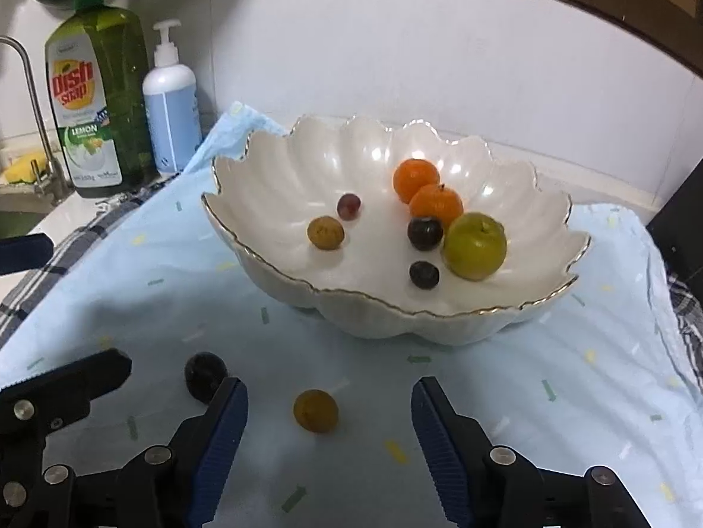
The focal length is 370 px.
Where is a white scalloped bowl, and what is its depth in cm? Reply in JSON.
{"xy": [264, 172], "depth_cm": 30.8}
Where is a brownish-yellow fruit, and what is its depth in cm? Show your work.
Pixel: (316, 411)
Edge pixels: (292, 411), (339, 411)
Span in the image = 339 - 292 = 47 px
True span ≈ 2.4 cm
Depth = focal length · true span / span in the image = 370 · 2.4 / 47 = 18.9 cm
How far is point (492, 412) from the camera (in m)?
0.187
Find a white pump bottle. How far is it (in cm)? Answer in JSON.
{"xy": [171, 108], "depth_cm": 32.7}
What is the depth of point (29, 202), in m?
0.398
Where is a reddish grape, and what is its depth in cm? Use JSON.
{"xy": [350, 206], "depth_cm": 31.4}
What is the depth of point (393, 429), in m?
0.182
